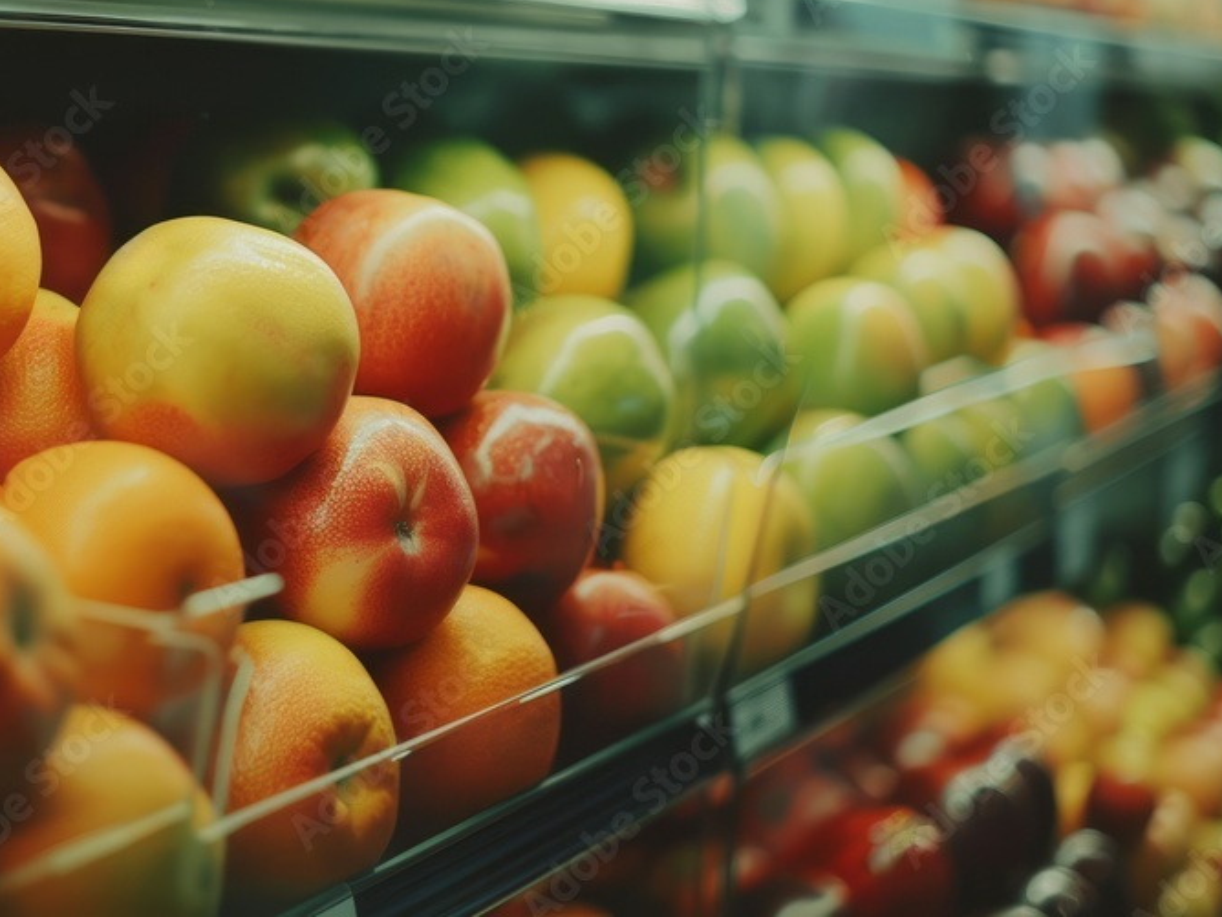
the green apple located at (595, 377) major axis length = 7.6 centimetres
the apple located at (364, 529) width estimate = 7.8 centimetres
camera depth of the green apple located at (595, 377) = 70.8 centimetres
